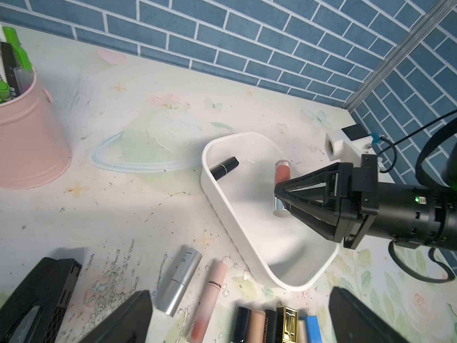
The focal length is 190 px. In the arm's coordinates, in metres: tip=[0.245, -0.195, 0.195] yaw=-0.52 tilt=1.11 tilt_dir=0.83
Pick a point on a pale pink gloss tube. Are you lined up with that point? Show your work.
Pale pink gloss tube: at (206, 306)
Where the gripper would land if lowered vertically: (177, 311)
Error right in the picture ≈ 0.034 m
Error up in the picture ≈ 0.005 m
Picture right, in the arm's axes = (cos(yaw), sin(yaw)) = (cos(-0.52), sin(-0.52)) = (0.868, -0.497)
Picture up, in the arm's axes = (-sin(yaw), cos(yaw)) = (0.497, 0.868)
Move = error right × picture right + error up × picture up = 0.034 × (0.868, -0.497) + 0.005 × (0.497, 0.868) = (0.032, -0.013) m
Target = tip + move = (0.245, -0.195) + (0.032, -0.013) = (0.277, -0.208) m
Length of the move = √(0.032² + (-0.013)²) = 0.035 m
Lined up (within 0.02 m)? 0.035 ≥ 0.02, so no
